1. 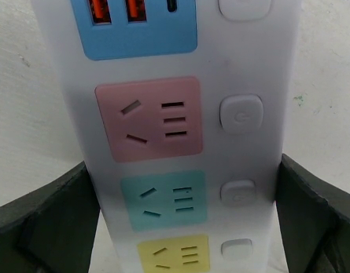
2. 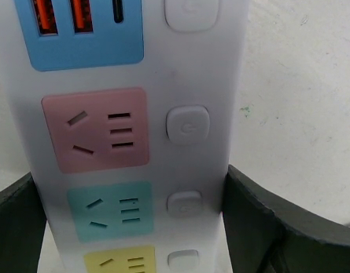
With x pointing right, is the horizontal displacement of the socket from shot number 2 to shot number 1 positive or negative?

Positive

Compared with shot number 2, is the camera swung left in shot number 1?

Yes

